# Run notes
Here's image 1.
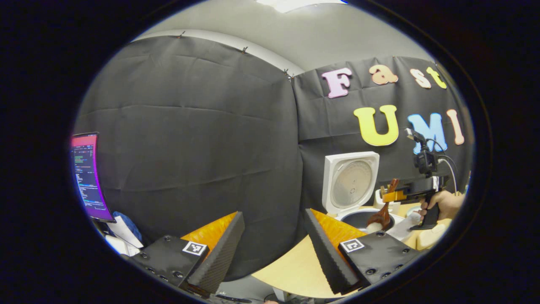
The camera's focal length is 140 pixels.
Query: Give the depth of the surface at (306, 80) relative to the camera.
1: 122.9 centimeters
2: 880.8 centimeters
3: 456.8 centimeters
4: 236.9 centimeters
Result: 1
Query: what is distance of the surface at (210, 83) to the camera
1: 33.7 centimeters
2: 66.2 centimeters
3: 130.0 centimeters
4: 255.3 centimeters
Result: 2
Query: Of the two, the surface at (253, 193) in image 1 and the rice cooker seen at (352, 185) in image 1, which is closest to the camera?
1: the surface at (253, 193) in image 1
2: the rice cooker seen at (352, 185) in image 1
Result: 2
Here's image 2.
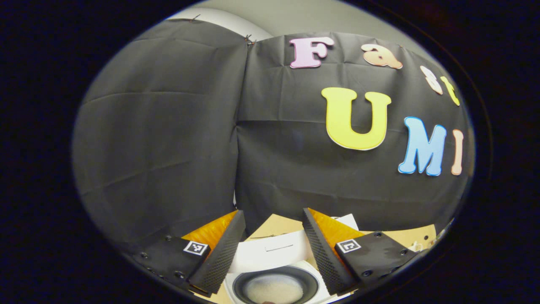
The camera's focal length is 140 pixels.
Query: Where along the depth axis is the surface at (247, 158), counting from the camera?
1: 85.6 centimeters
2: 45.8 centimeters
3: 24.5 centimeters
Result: 1
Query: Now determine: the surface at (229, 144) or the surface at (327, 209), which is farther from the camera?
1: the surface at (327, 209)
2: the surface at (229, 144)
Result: 2
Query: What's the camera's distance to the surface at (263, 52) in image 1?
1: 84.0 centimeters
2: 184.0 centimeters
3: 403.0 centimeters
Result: 2
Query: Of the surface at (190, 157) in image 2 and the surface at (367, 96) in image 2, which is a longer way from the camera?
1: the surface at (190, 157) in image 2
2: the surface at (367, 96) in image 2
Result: 1
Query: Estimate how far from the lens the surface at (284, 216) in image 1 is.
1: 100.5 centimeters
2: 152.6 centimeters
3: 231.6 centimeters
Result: 1
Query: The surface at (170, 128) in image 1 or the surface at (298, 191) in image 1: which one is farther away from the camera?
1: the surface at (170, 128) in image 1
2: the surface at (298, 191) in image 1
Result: 2
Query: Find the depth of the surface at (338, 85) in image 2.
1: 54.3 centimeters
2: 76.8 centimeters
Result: 1
